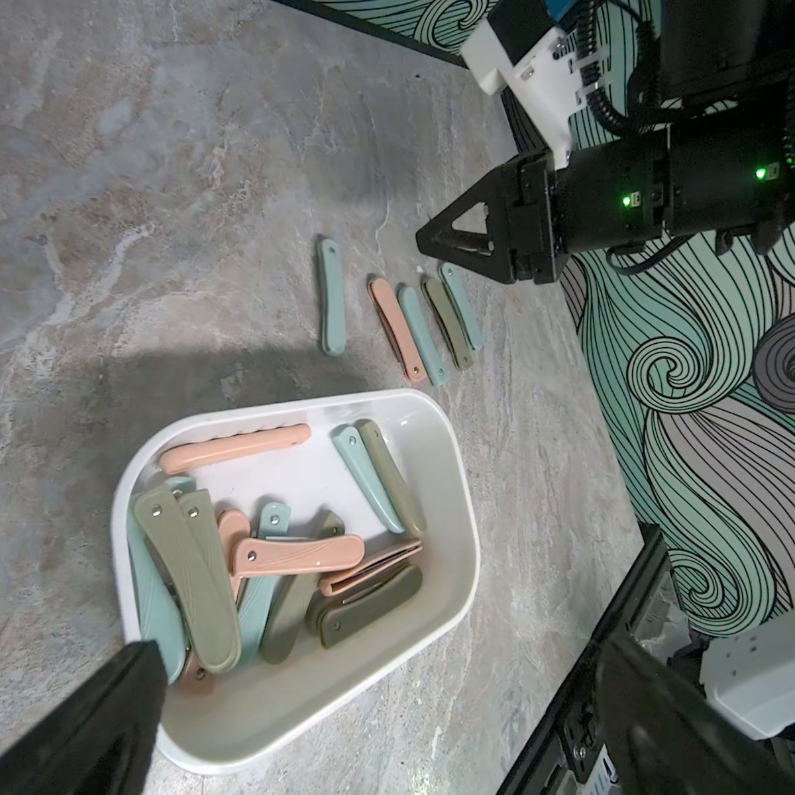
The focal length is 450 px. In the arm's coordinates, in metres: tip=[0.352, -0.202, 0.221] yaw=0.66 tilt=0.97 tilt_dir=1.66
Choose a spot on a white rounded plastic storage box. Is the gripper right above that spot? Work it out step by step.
White rounded plastic storage box: pixel (267, 702)
Going straight down, the gripper lands at: (158, 595)
Gap right in the image: about 0.070 m
Gap up in the image: about -0.060 m
Image right, in the arm's axes = (cos(yaw), sin(yaw)) = (cos(0.66), sin(0.66)) = (0.790, 0.613)
Image up, in the arm's axes = (-sin(yaw), cos(yaw)) = (-0.613, 0.790)
Move = gap right * image right + gap up * image up = 0.070 * (0.790, 0.613) + (-0.060) * (-0.613, 0.790) = (0.092, -0.004) m
New position = tip + move = (0.352, -0.202) + (0.092, -0.004) = (0.444, -0.206) m
Length of the move = sqrt(0.092^2 + (-0.004)^2) = 0.092 m
Lined up (within 0.02 m)? 0.092 >= 0.02, so no
